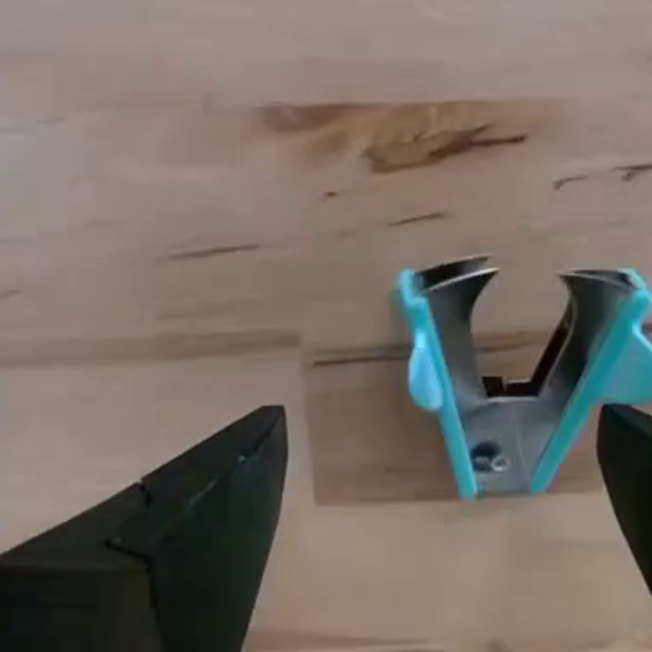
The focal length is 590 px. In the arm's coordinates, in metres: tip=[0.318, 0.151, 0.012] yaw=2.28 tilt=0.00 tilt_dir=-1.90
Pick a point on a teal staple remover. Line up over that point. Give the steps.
Teal staple remover: pixel (526, 377)
Where the gripper would land: (445, 387)
Gap right in the image ≈ 0.019 m
Gap up in the image ≈ -0.003 m
Image right, in the arm's axes = (cos(yaw), sin(yaw)) = (cos(2.28), sin(2.28)) = (-0.651, 0.759)
Image up, in the arm's axes = (-sin(yaw), cos(yaw)) = (-0.759, -0.651)
Move = gap right * image right + gap up * image up = 0.019 * (-0.651, 0.759) + (-0.003) * (-0.759, -0.651) = (-0.010, 0.016) m
New position = tip + move = (0.318, 0.151) + (-0.010, 0.016) = (0.308, 0.167) m
Distance to move = sqrt((-0.010)^2 + 0.016^2) = 0.019 m
Lined up already (within 0.02 m)? 0.019 < 0.02, so yes
